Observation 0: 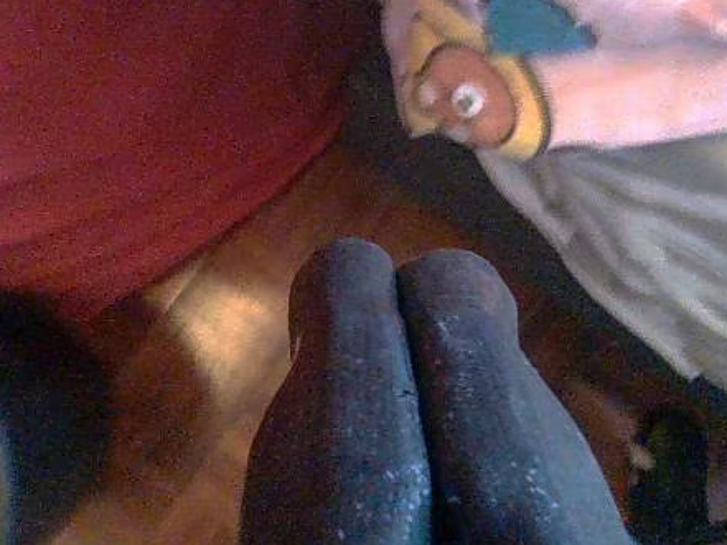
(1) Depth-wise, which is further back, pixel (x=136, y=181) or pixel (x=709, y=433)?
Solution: pixel (x=709, y=433)
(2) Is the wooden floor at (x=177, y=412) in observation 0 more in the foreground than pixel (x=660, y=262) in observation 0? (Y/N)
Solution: N
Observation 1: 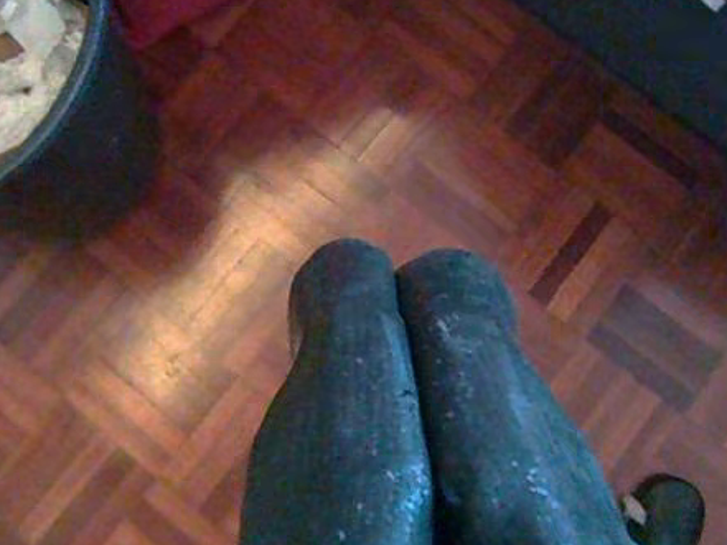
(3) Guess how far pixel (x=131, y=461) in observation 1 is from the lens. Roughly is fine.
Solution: 634 mm
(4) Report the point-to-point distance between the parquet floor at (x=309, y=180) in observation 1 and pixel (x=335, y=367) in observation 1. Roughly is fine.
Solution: 628 mm
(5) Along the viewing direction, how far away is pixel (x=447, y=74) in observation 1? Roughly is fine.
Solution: 707 mm
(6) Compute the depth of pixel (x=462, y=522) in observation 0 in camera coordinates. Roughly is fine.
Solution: 58 mm
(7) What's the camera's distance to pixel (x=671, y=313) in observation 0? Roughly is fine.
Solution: 431 mm
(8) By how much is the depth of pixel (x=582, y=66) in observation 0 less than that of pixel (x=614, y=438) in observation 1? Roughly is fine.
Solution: 402 mm
